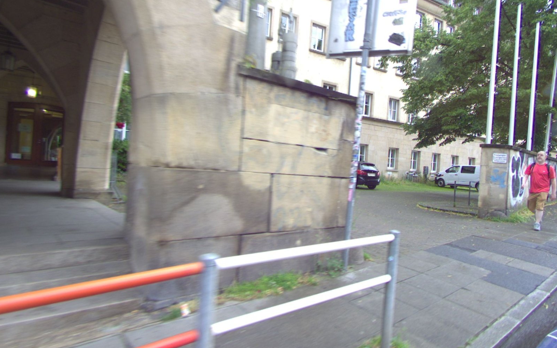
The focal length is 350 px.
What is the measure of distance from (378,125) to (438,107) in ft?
28.8

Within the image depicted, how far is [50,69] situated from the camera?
258 inches

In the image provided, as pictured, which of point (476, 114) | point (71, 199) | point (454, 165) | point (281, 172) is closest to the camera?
point (281, 172)

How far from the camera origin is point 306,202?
4.07 m

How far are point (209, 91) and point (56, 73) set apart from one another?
16.7 ft

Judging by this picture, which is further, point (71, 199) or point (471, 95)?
point (471, 95)

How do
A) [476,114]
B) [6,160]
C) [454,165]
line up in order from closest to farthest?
[6,160] < [476,114] < [454,165]

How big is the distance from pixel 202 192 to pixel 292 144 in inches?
47.0

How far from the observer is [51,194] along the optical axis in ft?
22.2

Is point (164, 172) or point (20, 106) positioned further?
point (20, 106)

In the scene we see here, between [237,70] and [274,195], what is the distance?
132 centimetres

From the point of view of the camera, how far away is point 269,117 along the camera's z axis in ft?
12.1

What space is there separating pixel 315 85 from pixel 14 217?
4.04 metres

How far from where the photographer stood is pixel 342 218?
27.5ft

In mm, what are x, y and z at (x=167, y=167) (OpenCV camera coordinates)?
(-966, -54, 3015)

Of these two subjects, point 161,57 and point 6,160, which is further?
point 6,160

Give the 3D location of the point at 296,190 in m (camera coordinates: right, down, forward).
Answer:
(0.21, 0.18, 3.97)

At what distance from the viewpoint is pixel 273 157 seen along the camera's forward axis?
3.75 meters

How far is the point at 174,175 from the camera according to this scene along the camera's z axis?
302 centimetres

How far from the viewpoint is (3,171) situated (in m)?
10.9

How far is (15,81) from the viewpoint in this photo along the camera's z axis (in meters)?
13.4

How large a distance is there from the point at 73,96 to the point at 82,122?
74 centimetres

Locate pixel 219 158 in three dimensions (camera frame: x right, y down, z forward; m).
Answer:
(-0.56, -0.14, 3.32)
